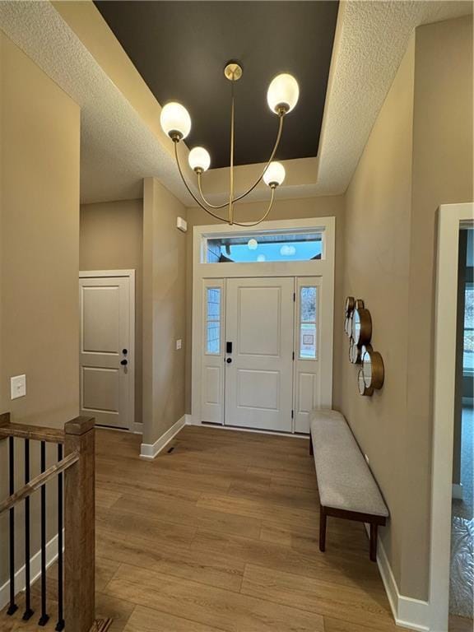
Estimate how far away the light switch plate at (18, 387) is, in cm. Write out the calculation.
Edge pixels: (18, 375), (18, 398)
Real size ≈ 13.0 cm
Size in the image = 398 − 375 = 23 px
Focal length ≈ 270 px
Depth = focal length × real size / size in the image = 270 × 13.0 / 23 = 152.6 cm
